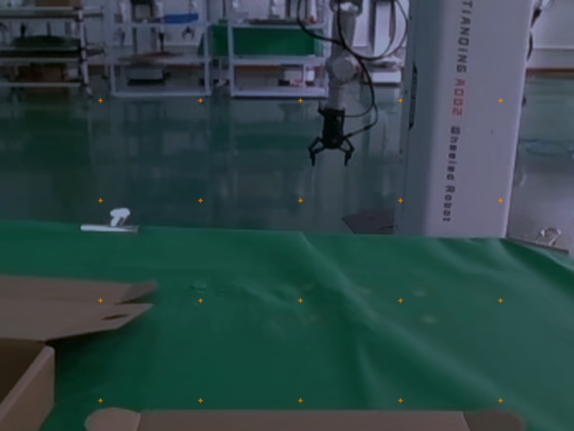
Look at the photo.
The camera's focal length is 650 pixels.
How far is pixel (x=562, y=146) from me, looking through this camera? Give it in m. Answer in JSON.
{"answer_m": 4.11}
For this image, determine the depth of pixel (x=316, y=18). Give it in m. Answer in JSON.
{"answer_m": 4.99}
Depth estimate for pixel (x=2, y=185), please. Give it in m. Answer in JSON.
{"answer_m": 3.31}
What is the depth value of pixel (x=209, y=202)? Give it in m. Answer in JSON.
{"answer_m": 3.15}
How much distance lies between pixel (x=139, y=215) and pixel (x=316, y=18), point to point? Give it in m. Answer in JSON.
{"answer_m": 2.68}
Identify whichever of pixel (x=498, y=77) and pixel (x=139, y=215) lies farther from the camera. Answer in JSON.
{"answer": "pixel (x=139, y=215)"}
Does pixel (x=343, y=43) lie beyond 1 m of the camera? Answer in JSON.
{"answer": true}
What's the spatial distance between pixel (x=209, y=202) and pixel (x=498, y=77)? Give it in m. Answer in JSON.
{"answer_m": 1.85}
